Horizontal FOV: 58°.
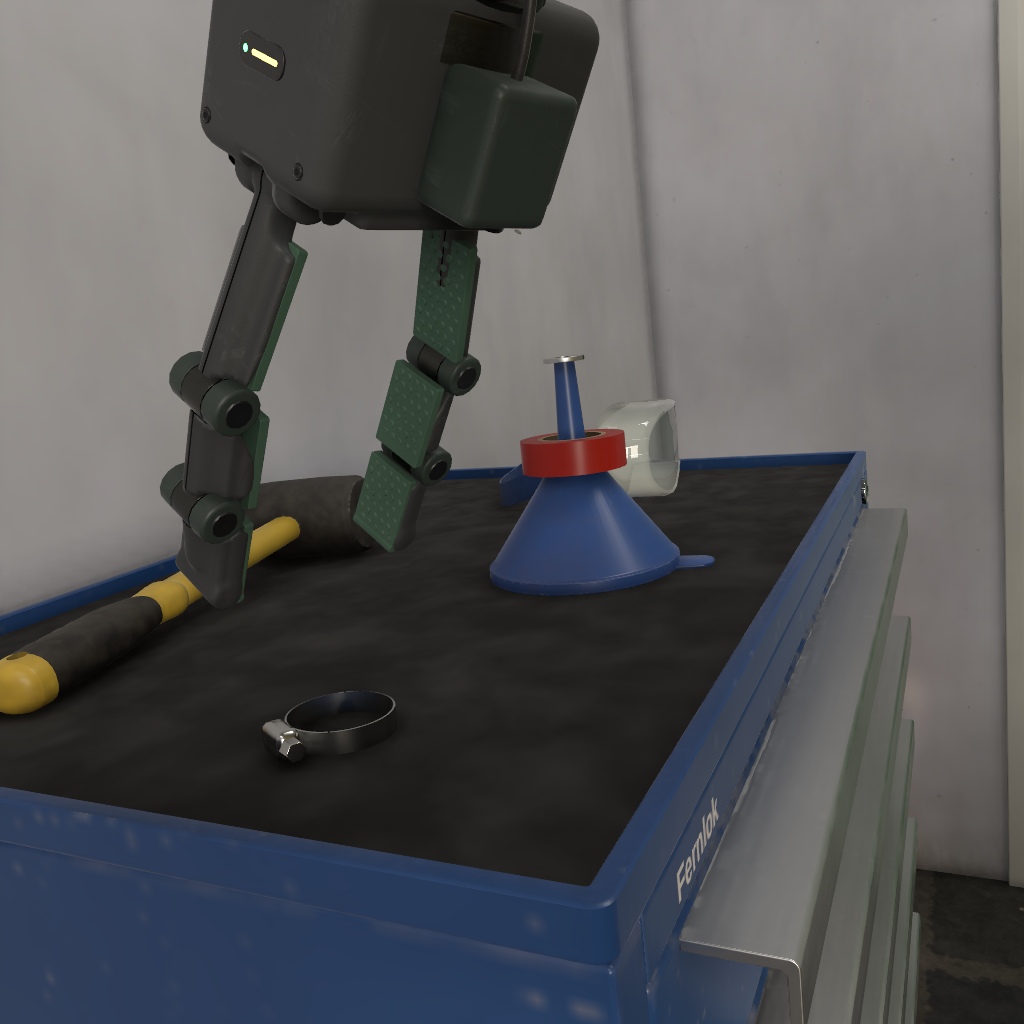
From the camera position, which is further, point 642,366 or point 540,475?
point 642,366

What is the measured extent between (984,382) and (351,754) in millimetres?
1535

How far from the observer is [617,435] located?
0.528 meters

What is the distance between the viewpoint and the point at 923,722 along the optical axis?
5.693ft

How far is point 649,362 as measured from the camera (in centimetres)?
177.6

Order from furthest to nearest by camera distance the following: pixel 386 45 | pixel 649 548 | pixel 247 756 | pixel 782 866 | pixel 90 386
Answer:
1. pixel 90 386
2. pixel 649 548
3. pixel 247 756
4. pixel 782 866
5. pixel 386 45

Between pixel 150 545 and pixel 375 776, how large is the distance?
1.404 feet

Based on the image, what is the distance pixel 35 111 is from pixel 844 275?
1.370 m

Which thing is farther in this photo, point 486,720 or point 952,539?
point 952,539

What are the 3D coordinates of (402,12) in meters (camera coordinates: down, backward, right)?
(-0.116, -0.214, -0.025)

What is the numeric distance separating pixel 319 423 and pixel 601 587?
44.1 cm

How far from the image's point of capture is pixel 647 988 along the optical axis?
24.5cm

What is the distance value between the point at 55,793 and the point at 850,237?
1592 millimetres

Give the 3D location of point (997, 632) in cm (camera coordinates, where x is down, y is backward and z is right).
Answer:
(21.5, -164.6, 86.6)

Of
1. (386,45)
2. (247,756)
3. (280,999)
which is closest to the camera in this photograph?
(386,45)

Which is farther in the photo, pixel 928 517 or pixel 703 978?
pixel 928 517

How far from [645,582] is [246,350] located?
0.992ft

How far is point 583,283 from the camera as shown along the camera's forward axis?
1472 mm

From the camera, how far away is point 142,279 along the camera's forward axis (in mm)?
677

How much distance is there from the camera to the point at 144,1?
2.244 feet

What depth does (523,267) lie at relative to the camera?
1.270m

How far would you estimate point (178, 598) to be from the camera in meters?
0.516

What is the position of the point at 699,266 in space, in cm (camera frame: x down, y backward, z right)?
(-46.0, -172.9, 35.1)
